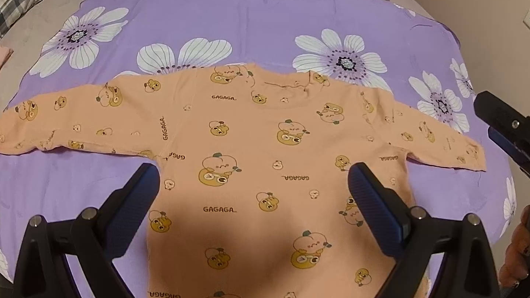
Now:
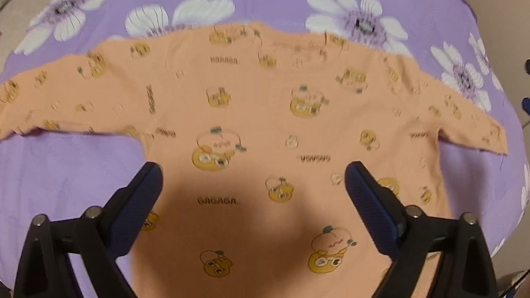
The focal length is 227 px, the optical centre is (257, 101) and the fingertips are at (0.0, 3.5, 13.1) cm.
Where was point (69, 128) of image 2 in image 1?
[92, 149]
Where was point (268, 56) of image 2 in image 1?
[260, 95]
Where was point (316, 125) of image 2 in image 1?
[298, 151]
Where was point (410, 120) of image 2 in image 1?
[382, 145]
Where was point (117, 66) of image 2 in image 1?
[133, 98]
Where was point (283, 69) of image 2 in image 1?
[272, 105]
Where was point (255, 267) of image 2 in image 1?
[249, 262]
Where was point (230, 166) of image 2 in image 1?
[228, 183]
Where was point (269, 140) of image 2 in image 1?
[259, 163]
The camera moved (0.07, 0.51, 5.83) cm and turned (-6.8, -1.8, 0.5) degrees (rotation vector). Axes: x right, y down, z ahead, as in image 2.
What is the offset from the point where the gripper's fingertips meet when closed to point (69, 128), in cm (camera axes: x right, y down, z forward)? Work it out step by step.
Same point in image 1: (92, 149)
Lens distortion: too large to triangulate
Estimated depth ≈ 17.7 cm
Right of the camera ≈ -19.8 cm
Down from the camera ≈ 2.9 cm
Offset = (right, down, depth) − fingertips = (-19.8, 2.9, 17.7) − (0.0, 3.5, 13.1) = (-19.8, -0.6, 4.6) cm
Between the fingers? no
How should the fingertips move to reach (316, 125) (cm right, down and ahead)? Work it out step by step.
Same point in image 1: (298, 151)
Lens distortion: small
Without the rotation = (298, 151) rotated by (6.8, 1.8, -0.5) degrees = (305, 123)
Disparity in x = 305 − 316 = -11 px
Pixels from centre = 305 − 257 = 48 px
Depth = (focal length × move right − pixels from centre × move ahead) / disparity = (227 × 0.07 − 48 × 5.83) / (-11) = (15.89 − 279.84) / (-11) = -263.95 / (-11) = 24.0 cm
Right of the camera ≈ 6.4 cm
Down from the camera ≈ 2.7 cm
Offset = (right, down, depth) − fingertips = (6.4, 2.7, 24.0) − (0.0, 3.5, 13.1) = (6.4, -0.8, 10.9) cm
Between the fingers? no
